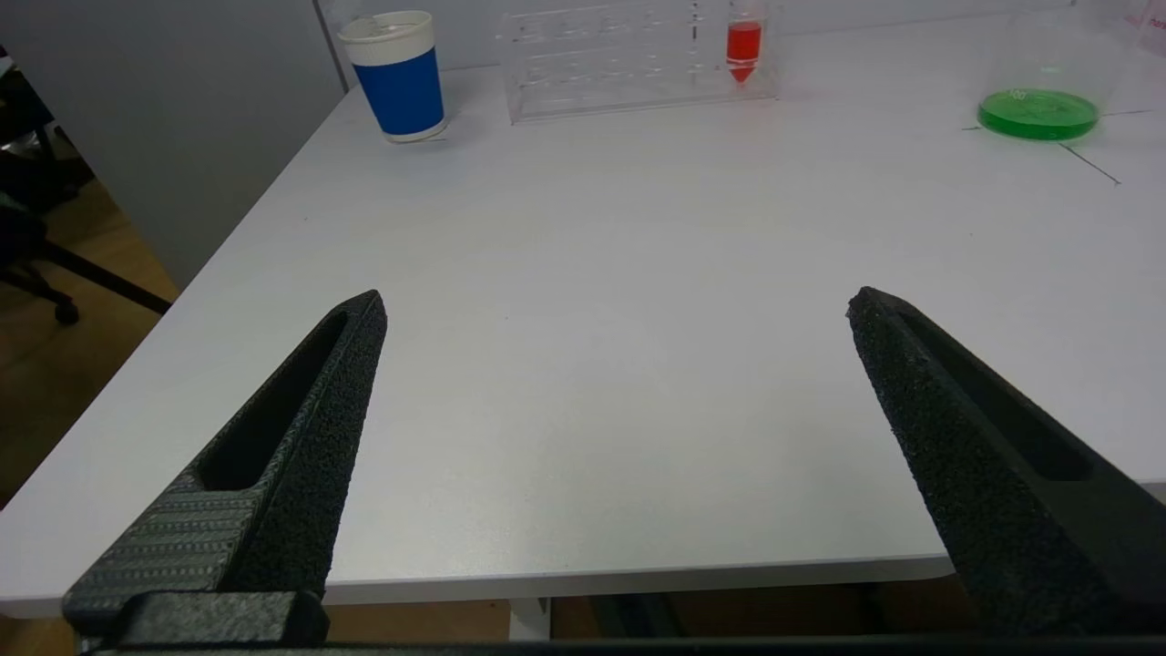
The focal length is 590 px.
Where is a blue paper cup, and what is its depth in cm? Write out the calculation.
Position in the image: (386, 39)
Endpoints: (360, 82), (437, 72)
Size in pixels = √((437 − 360)² + (82 − 72)²) = 78 px
Real size ≈ 6.4 cm
Depth = focal length × real size / size in pixels = 590 × 6.4 / 78 = 48.4 cm
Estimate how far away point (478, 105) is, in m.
0.569
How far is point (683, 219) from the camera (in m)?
0.378
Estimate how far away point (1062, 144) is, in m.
0.393
